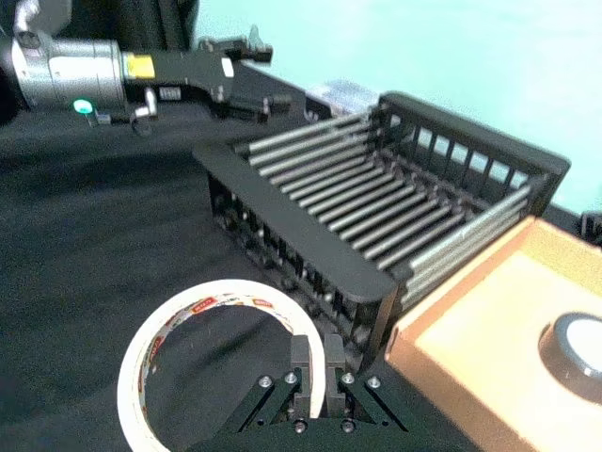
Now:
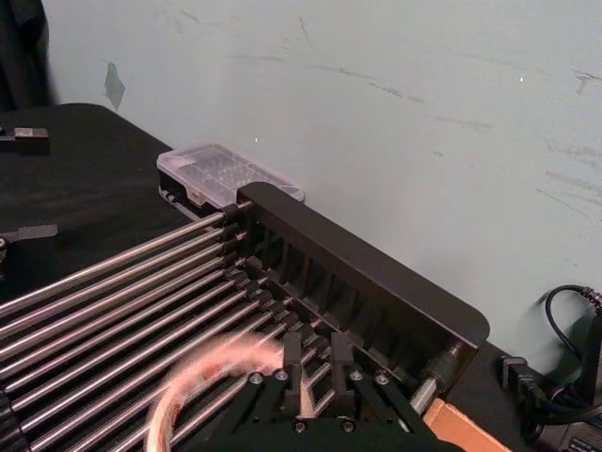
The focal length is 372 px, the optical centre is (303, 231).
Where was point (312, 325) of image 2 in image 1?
[433, 188]
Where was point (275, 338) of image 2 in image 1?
[408, 195]
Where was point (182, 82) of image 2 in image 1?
[318, 33]
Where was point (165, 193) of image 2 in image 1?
[310, 115]
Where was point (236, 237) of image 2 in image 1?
[376, 131]
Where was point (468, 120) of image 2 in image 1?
[563, 29]
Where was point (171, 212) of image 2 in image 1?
hidden
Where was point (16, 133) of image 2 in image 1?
[258, 50]
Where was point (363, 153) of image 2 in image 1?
[473, 70]
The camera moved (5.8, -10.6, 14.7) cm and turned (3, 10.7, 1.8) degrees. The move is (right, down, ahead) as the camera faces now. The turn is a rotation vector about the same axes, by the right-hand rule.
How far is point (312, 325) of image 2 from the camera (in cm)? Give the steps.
Same point in image 1: (433, 188)
Lens distortion: small
Corrected for the turn = (433, 188) rotated by (-3, -10.7, -1.8) degrees = (358, 206)
Shift in y = 206 - 325 = -119 px
Pixels from centre = 206 - 231 = -25 px
Depth = (focal length * move down - pixels from centre * move ahead) / shift = (372 * (-10.6) - (-25) * 14.7) / (-119) = (-3943.2 - (-367.5)) / (-119) = -3575.7 / (-119) = 30.0 cm
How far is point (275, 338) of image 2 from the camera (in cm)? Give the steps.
Same point in image 1: (408, 195)
Lens distortion: small
Corrected for the turn = (408, 195) rotated by (-3, -10.7, -1.8) degrees = (335, 213)
Shift in y = 213 - 338 = -125 px
Pixels from centre = 213 - 231 = -18 px
Depth = (focal length * move down - pixels from centre * move ahead) / shift = (372 * (-10.6) - (-18) * 14.7) / (-125) = (-3943.2 - (-264.6)) / (-125) = -3678.6 / (-125) = 29.4 cm
